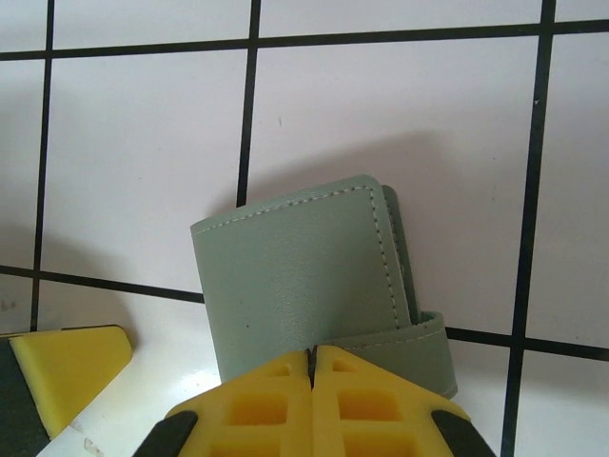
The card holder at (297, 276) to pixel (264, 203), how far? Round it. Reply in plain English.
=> Between the card holder at (297, 276) and pixel (264, 203), the distance is 1 inch.
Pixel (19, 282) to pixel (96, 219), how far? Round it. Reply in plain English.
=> Between pixel (19, 282) and pixel (96, 219), the distance is 2 inches.
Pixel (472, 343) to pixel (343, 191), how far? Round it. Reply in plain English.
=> Between pixel (472, 343) and pixel (343, 191), the distance is 3 inches.
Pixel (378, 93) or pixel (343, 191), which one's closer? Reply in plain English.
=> Between pixel (343, 191) and pixel (378, 93), the one more in the foreground is pixel (343, 191).
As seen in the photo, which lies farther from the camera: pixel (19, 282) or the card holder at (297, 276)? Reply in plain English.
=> Of pixel (19, 282) and the card holder at (297, 276), the one farther from the camera is pixel (19, 282).
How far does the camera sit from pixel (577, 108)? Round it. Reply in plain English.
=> Pixel (577, 108) lies at roughly 5 inches from the camera.
